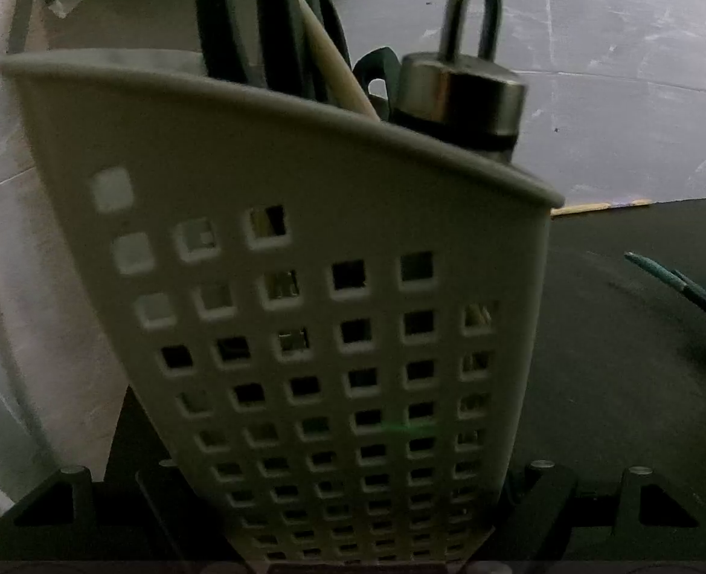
depth of pixel <206, 298> (centimetres) = 6.3
the pale perforated utensil caddy at <292, 190> vs pixel <648, 110> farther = pixel <648, 110>
depth to pixel <6, 342> (centimetres) = 39.3
distance between the pale perforated utensil caddy at <292, 190> and pixel <648, 110> (centimetres) = 77.5
depth at pixel <215, 341> (centimetres) = 6.5
sensor-to-pixel <255, 449> distance (centimetres) = 7.5
viewer distance to pixel <151, 565> (centimetres) = 5.2
